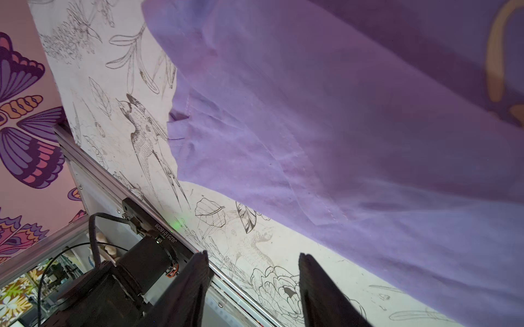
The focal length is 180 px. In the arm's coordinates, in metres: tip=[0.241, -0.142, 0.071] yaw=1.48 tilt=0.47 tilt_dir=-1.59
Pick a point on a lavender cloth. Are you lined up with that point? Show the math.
Lavender cloth: pixel (346, 134)
Spot straight below the gripper: (290, 191)
Error right in the image: about 0.030 m
Error up in the image: about 0.050 m
Image right, in the arm's axes = (cos(yaw), sin(yaw)) = (cos(1.48), sin(1.48)) = (0.091, 0.996)
Image up, in the arm's axes = (-sin(yaw), cos(yaw)) = (-0.996, 0.091)
Move = error right * image right + error up * image up = 0.030 * (0.091, 0.996) + 0.050 * (-0.996, 0.091) = (-0.047, 0.034) m
Goal = tip + move = (0.241, -0.142) + (-0.047, 0.034) = (0.194, -0.108) m
Distance to move = sqrt((-0.047)^2 + 0.034^2) = 0.058 m
Lined up (within 0.02 m)? 0.058 >= 0.02, so no
